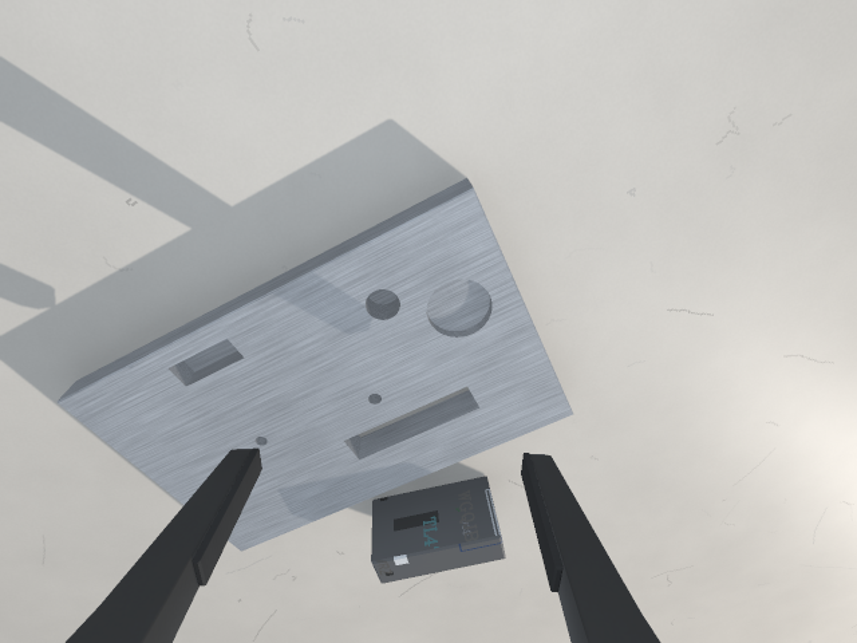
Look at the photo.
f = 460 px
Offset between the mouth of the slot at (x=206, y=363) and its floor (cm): 0.8
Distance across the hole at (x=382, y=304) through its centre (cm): 1.1
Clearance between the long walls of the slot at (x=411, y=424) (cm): 1.1
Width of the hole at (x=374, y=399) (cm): 0.5
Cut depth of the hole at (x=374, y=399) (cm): 0.5
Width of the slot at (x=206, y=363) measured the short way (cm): 0.8
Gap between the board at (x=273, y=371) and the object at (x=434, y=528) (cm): 1.2
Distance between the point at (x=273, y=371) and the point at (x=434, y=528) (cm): 9.0
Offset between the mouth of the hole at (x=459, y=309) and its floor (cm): 0.4
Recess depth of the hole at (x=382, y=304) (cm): 1.0
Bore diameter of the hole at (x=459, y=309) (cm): 2.1
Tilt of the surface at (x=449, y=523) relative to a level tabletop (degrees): 90
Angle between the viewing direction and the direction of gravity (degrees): 31
